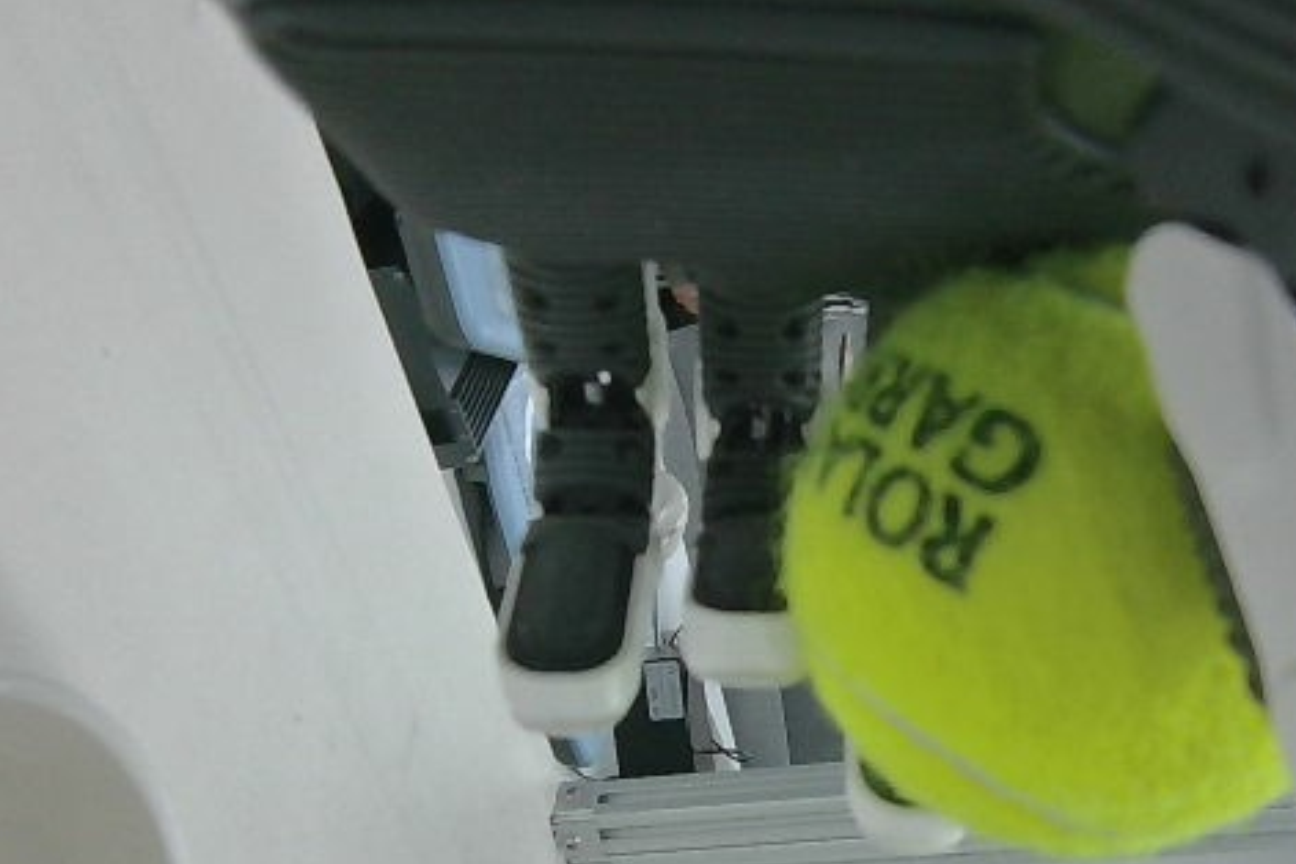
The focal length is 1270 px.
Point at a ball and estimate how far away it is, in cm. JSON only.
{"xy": [1027, 570], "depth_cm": 9.9}
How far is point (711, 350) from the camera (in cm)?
18.0
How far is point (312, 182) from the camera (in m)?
0.455
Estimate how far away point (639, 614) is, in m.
0.176
